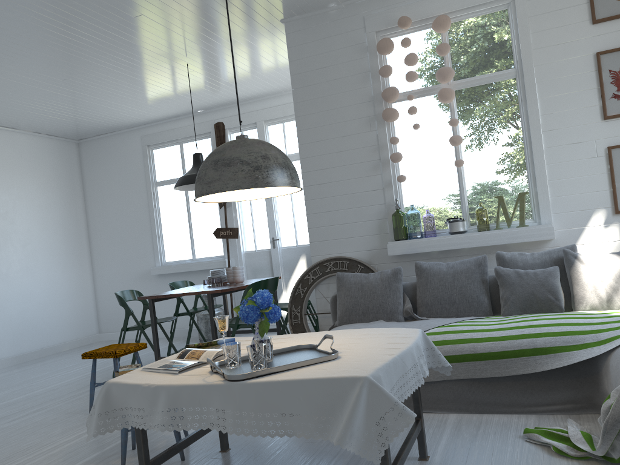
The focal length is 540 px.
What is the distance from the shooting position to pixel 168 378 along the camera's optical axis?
262 centimetres

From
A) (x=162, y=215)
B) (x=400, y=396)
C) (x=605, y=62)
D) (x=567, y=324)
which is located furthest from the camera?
(x=162, y=215)

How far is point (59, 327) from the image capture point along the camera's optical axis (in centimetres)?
897

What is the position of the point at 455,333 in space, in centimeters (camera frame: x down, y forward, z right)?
(67, 391, 106)

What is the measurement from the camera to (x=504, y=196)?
500 centimetres

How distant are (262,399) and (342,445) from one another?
409 millimetres

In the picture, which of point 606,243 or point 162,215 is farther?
point 162,215

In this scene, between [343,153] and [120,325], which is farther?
[120,325]

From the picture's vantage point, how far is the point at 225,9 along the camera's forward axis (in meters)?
5.28

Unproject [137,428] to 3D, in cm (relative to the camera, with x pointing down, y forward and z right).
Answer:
(97, 279, -90)

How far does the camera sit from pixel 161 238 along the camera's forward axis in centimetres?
926

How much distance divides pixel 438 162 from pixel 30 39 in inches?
168

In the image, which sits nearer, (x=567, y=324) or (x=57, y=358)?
(x=567, y=324)

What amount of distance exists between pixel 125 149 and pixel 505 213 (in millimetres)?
6916

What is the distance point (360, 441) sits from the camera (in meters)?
2.23

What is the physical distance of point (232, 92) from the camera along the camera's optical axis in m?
8.00

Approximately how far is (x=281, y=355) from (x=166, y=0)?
3.73 metres

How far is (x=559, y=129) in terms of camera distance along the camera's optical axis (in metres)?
4.75

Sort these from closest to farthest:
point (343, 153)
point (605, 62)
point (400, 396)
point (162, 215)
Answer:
point (400, 396), point (605, 62), point (343, 153), point (162, 215)

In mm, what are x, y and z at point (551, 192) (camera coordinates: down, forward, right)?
(-441, 4791, 2159)

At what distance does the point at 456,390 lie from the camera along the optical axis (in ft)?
12.2

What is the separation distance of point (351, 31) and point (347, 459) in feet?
13.5

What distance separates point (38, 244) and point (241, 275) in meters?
4.37
